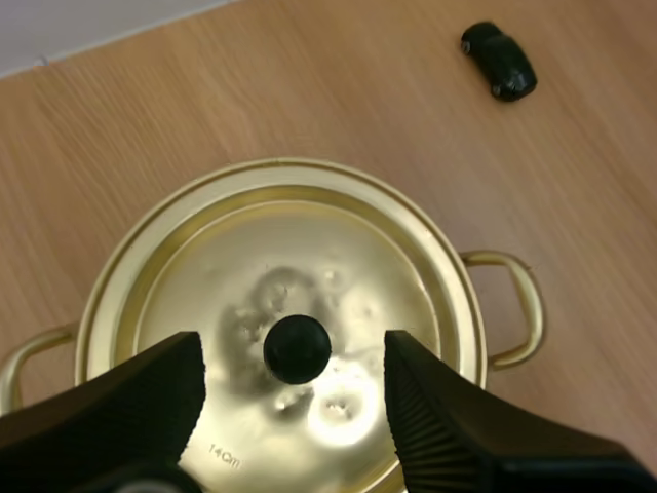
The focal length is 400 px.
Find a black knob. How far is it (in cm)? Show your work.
Position in the image: (298, 343)
Endpoints: (297, 315), (297, 383)
Size in pixels = 383 - 315 = 68 px
Actual size: about 2.6 cm
Depth = focal length * actual size / size in pixels = 400 * 2.6 / 68 = 15.3 cm
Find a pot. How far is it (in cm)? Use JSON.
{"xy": [263, 241], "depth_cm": 17.9}
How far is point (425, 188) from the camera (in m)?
0.273
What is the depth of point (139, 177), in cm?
24.7
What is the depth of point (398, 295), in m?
0.183
